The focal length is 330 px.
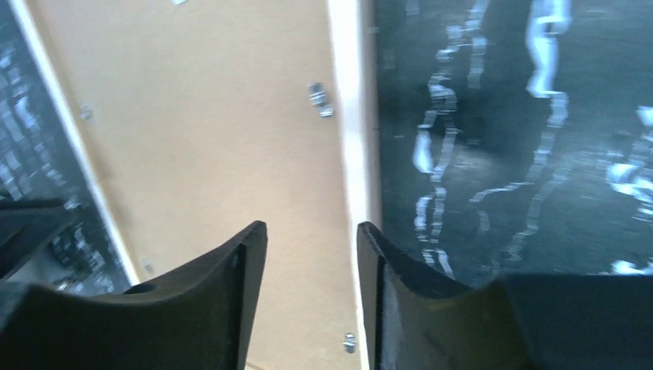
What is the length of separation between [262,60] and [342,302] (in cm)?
20.6

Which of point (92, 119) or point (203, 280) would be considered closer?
point (203, 280)

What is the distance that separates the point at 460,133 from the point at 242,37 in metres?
0.160

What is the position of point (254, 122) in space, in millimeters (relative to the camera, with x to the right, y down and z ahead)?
(-56, -51, 257)

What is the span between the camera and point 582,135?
166 mm

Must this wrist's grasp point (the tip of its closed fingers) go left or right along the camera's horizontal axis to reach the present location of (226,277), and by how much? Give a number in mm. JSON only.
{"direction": "left", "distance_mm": 19}

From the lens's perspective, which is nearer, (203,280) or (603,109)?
(203,280)

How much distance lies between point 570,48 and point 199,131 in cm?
26.2

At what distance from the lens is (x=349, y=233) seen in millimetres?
259

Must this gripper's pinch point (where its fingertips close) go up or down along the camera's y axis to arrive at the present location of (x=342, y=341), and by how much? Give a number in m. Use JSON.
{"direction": "down", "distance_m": 0.125}

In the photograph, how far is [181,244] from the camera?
0.374 meters

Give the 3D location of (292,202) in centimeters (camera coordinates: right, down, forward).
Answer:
(-2.8, 1.1, 27.3)

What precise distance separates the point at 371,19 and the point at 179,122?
192 millimetres

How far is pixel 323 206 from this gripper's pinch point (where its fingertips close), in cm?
11.1

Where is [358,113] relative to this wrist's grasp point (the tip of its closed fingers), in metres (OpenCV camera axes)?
(0.028, -0.066, 0.066)

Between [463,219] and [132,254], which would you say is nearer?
[463,219]

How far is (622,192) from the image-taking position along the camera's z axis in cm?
16.8

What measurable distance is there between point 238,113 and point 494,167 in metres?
0.186

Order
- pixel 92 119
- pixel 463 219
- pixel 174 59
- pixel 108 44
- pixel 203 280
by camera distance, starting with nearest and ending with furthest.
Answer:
pixel 203 280 → pixel 463 219 → pixel 174 59 → pixel 108 44 → pixel 92 119

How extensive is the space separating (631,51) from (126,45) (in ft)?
1.130

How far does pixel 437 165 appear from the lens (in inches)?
8.11

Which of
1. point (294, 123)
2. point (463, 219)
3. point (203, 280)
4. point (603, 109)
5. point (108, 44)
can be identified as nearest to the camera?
point (203, 280)

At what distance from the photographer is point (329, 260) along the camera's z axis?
11.03 inches

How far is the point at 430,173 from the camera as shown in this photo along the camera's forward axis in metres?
0.209

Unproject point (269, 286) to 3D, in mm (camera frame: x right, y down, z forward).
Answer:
(-57, 97, 330)

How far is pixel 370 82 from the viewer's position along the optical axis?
204mm

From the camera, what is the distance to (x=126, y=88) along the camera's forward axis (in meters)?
0.310
